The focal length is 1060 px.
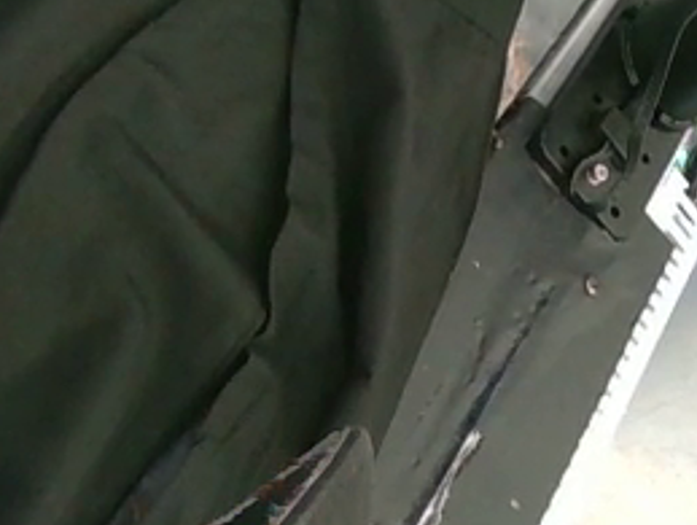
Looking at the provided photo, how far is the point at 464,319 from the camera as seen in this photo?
17.48 inches

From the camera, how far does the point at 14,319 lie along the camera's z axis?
0.34m

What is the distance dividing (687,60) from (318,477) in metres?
0.42

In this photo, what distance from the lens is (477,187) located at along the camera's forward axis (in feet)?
1.47

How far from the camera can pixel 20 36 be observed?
35.3cm

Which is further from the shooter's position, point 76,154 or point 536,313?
point 536,313

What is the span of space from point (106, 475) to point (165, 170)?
0.10 m

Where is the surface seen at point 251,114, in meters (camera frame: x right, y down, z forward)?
(-0.034, -0.054, 0.406)

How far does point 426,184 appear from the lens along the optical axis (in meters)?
0.42

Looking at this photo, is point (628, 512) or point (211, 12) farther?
point (628, 512)

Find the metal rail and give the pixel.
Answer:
(563, 464)

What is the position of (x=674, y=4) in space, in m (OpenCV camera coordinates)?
(0.155, -0.124, 0.490)

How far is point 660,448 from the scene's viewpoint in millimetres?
492

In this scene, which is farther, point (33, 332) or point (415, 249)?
point (415, 249)

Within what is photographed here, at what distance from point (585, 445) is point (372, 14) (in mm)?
208

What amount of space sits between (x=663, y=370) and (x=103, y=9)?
0.30m

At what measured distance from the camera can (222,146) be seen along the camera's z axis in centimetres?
39.6

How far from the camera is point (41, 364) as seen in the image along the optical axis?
34.7cm
